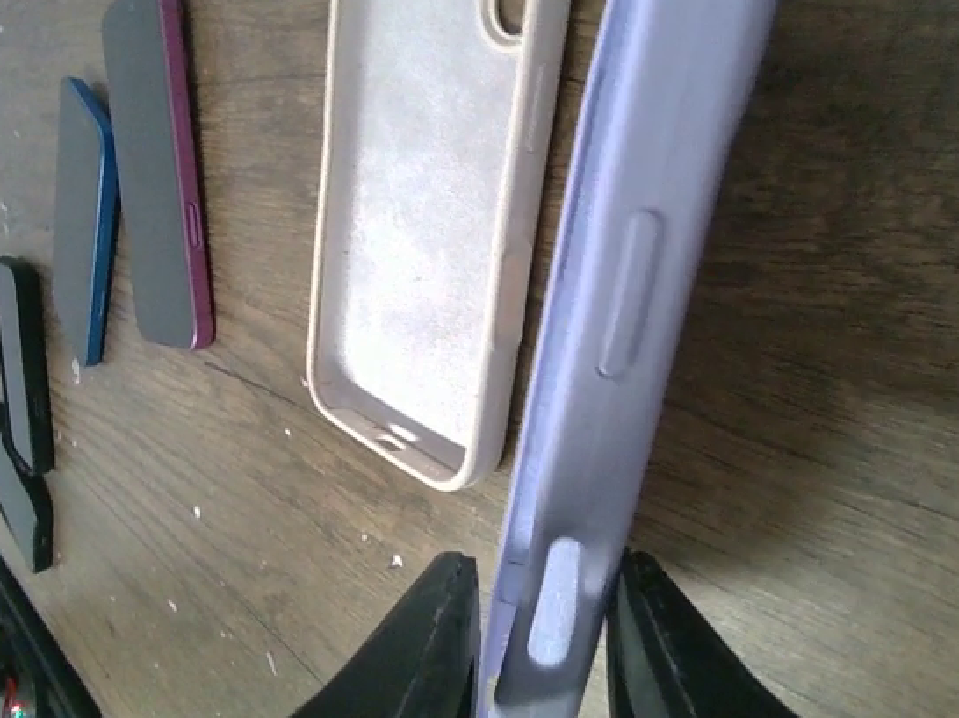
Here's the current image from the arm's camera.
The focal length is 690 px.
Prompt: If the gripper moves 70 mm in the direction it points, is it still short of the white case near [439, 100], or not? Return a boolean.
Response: true

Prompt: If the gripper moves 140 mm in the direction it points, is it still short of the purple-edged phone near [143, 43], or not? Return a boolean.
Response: true

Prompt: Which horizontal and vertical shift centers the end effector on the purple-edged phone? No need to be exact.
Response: Aiming the tool tip at the purple-edged phone without moving forward requires 160 mm to the left and 66 mm up.

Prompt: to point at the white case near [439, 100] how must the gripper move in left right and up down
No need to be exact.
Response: Aligning the claw with the white case near [439, 100] in the end effector's frame takes 26 mm to the left and 55 mm up.

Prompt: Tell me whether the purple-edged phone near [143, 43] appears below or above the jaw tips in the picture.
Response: In the picture, the purple-edged phone near [143, 43] is above the jaw tips.

